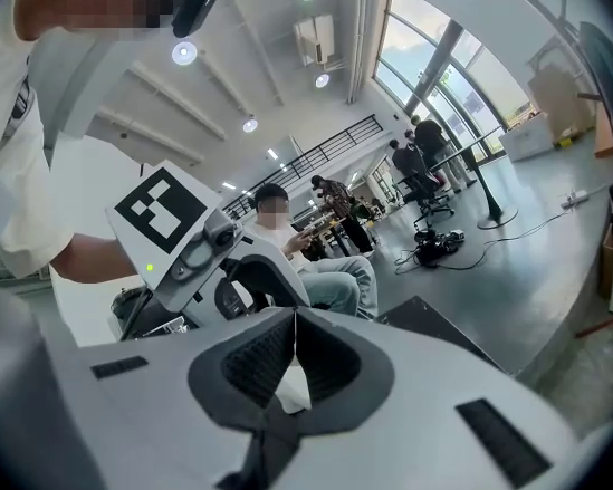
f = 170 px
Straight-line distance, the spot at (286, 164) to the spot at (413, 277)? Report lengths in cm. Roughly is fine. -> Around 637 cm, point to point.
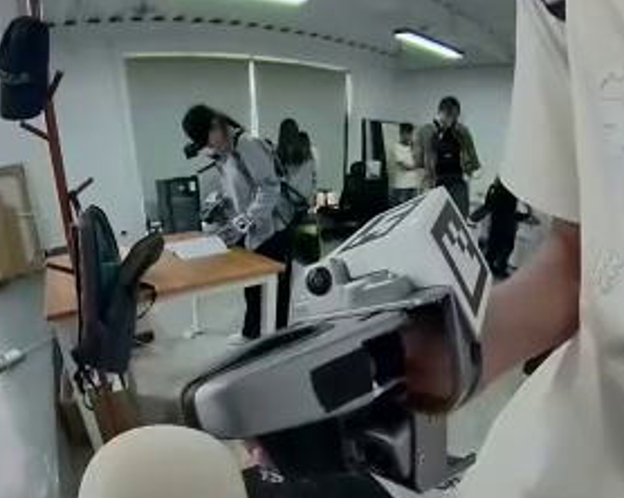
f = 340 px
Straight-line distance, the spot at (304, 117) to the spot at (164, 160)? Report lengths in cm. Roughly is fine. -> Around 224 cm, point to point.
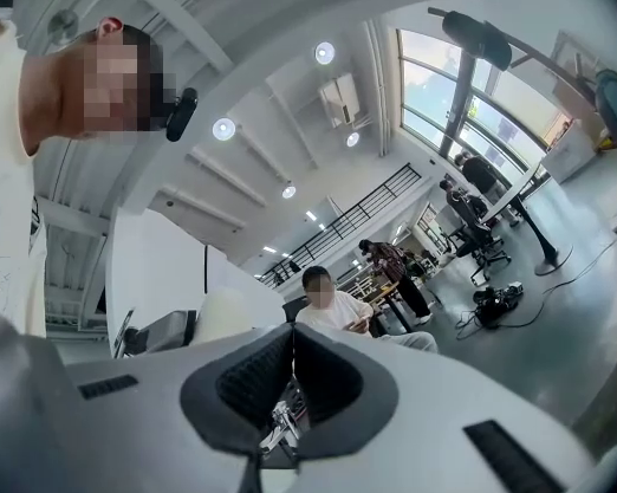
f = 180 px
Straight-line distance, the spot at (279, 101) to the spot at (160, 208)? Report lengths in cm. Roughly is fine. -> Around 512 cm, point to point.
